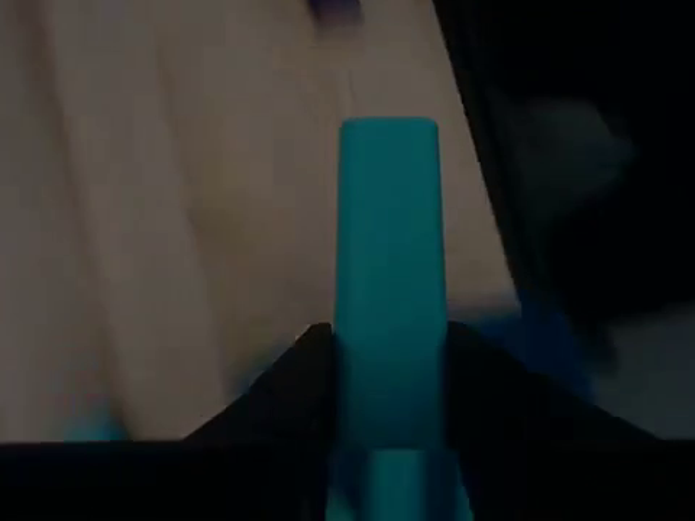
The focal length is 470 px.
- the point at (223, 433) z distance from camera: 2.3 in
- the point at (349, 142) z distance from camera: 4.0 in
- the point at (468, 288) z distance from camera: 9.5 in
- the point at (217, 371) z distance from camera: 8.8 in
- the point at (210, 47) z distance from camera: 9.6 in
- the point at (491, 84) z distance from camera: 10.2 in
